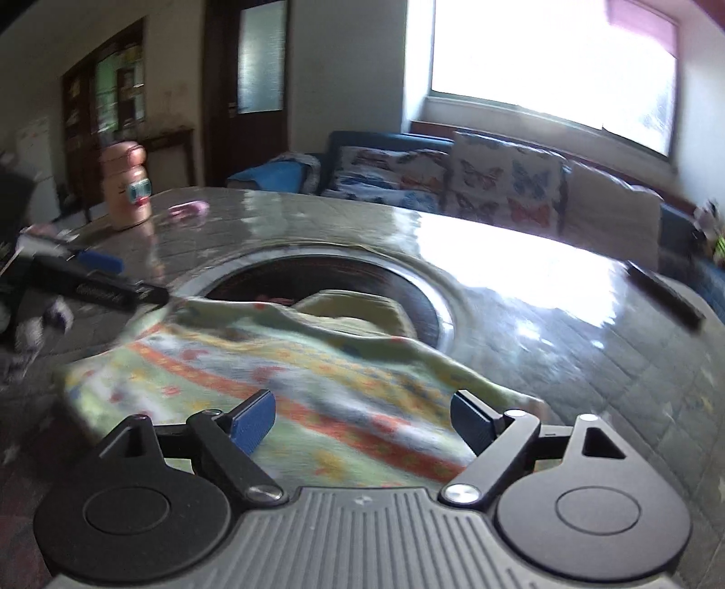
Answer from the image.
Tell me the distance from the viewpoint to point (595,351).
A) 4.8 in
B) 10.1 in
B

Which one is more in the foreground, point (373,344) or point (199,129)?
A) point (373,344)
B) point (199,129)
A

From where this photo was taken, how far away is point (466,40)?
A) 35.1 in
B) 142.2 in
C) 70.6 in
C

Tell me the distance between the camera and point (459,304).
A) 12.1 in
B) 18.1 in
C) 8.1 in
D) 5.4 in
A

